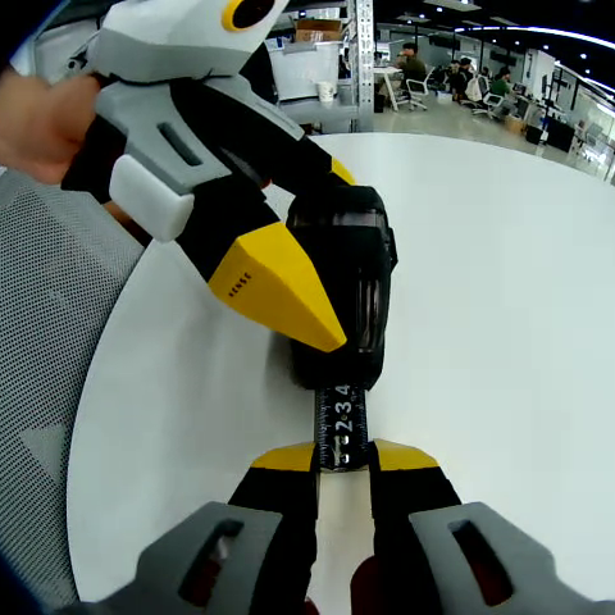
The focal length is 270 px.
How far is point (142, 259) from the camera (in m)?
0.229
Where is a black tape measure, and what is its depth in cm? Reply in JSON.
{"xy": [346, 288], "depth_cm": 9.8}
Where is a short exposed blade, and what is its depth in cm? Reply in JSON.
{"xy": [340, 415], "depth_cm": 10.9}
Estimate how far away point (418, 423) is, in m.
0.129
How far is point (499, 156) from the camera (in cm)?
34.2
